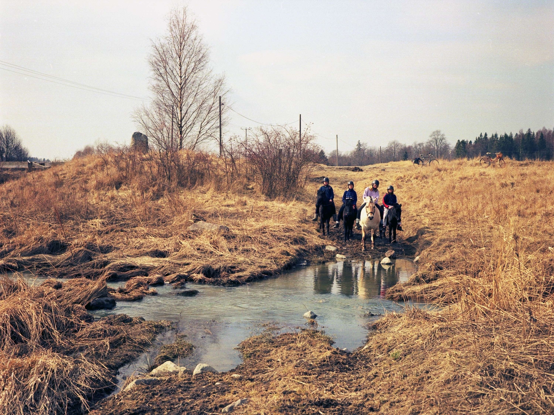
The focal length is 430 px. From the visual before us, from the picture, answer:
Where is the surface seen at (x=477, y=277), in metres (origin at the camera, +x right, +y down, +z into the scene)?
(3.31, 1.16, 7.07)

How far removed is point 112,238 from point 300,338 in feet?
29.1

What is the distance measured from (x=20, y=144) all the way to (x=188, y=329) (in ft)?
264

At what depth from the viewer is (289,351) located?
5.47 m

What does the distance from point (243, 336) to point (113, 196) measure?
1521 centimetres

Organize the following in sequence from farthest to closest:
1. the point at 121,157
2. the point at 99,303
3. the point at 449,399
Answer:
the point at 121,157
the point at 99,303
the point at 449,399

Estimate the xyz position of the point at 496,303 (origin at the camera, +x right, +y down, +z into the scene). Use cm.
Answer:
(275, 121, 538)

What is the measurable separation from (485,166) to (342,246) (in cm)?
1937

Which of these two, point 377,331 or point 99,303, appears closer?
point 377,331

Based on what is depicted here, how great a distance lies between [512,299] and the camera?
5.39 metres

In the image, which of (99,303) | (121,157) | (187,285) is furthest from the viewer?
(121,157)

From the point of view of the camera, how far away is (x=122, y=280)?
399 inches

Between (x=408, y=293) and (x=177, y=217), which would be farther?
(x=177, y=217)

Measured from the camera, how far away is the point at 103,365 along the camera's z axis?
5.10 metres

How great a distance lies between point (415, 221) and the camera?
55.0 feet

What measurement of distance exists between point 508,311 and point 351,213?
8922 mm

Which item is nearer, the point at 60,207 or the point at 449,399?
the point at 449,399

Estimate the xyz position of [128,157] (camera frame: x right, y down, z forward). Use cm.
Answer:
(-823, -278, 2367)

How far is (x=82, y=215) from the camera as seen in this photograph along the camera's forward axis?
49.9 feet

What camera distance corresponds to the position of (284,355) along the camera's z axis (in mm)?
5375

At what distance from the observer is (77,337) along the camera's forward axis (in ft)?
19.3

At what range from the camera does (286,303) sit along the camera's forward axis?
8141 millimetres

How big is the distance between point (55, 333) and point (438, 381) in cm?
482
